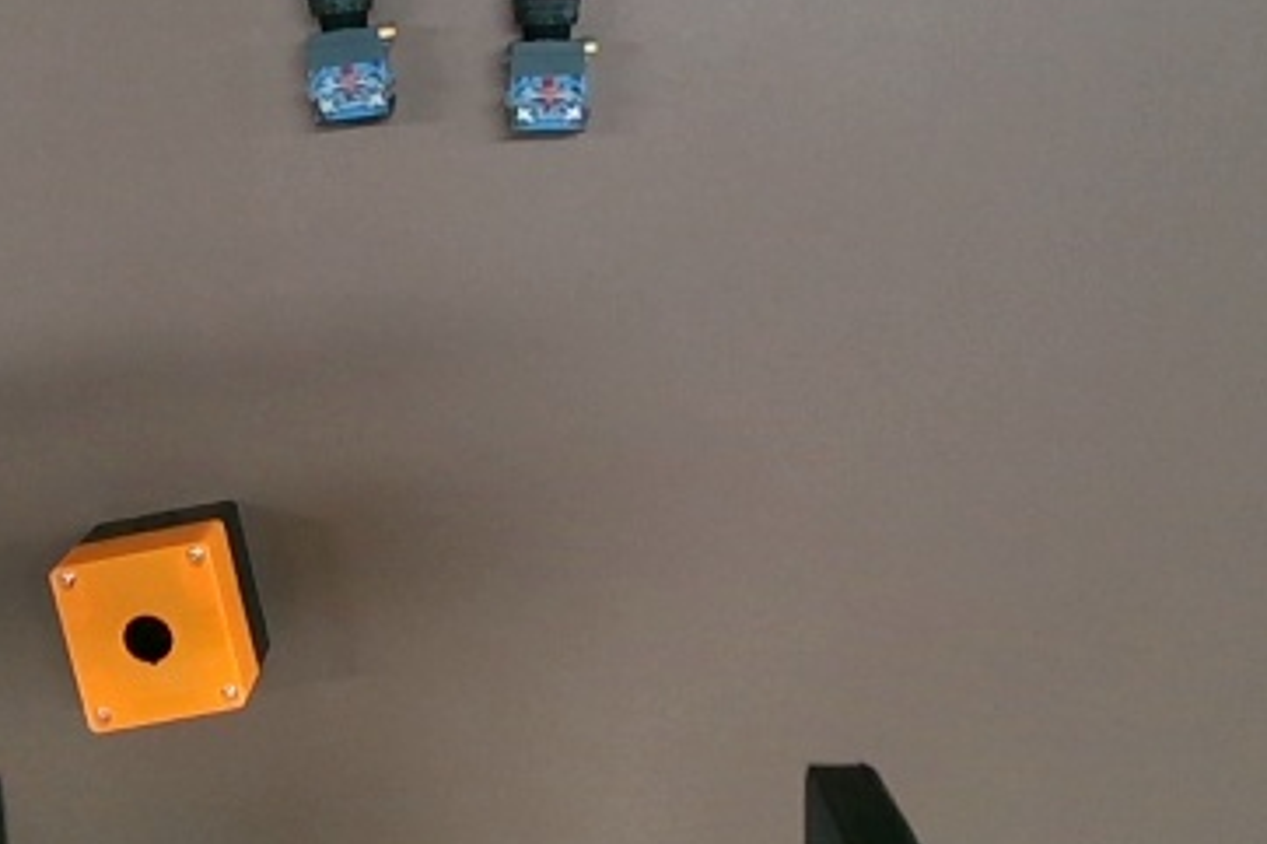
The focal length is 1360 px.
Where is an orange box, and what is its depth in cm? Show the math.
Pixel: (159, 611)
Endpoints: (66, 640), (257, 598)
Size in the image = √((257 - 66)² + (640 - 598)²) = 196 px
True size ≈ 8.5 cm
Depth = focal length × true size / size in the image = 1360 × 8.5 / 196 = 59.0 cm
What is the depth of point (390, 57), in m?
0.613
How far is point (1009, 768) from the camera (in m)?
0.660
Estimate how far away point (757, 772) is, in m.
0.663
